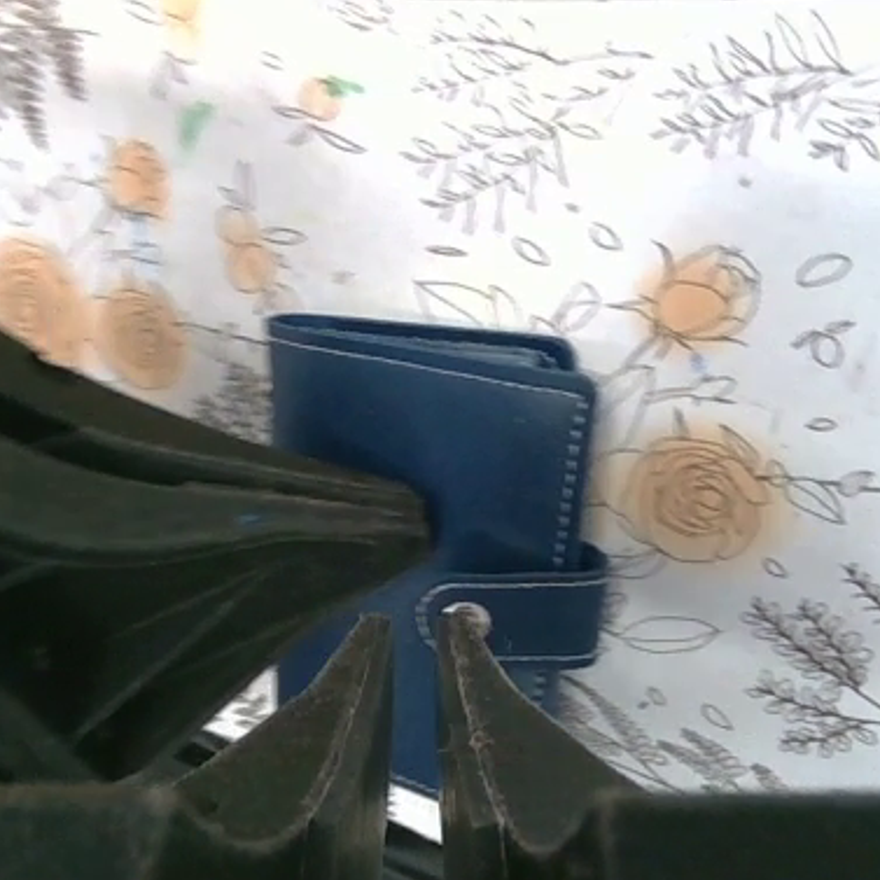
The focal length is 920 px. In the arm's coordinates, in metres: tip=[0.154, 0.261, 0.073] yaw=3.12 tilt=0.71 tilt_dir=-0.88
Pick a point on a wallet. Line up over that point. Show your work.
Wallet: at (475, 416)
Going straight down, the gripper lands at: (523, 550)
Error right in the picture ≈ -0.011 m
Error up in the picture ≈ 0.026 m
Picture right, in the arm's axes = (cos(yaw), sin(yaw)) = (cos(3.12), sin(3.12)) = (-1.000, 0.022)
Picture up, in the arm's axes = (-sin(yaw), cos(yaw)) = (-0.022, -1.000)
Move = error right · picture right + error up · picture up = -0.011 · (-1.000, 0.022) + 0.026 · (-0.022, -1.000) = (0.010, -0.026) m
New position = tip + move = (0.154, 0.261) + (0.010, -0.026) = (0.164, 0.235) m
Distance to move = √(0.010² + (-0.026)²) = 0.028 m
Lined up already (within 0.02 m)? 0.028 ≥ 0.02, so no
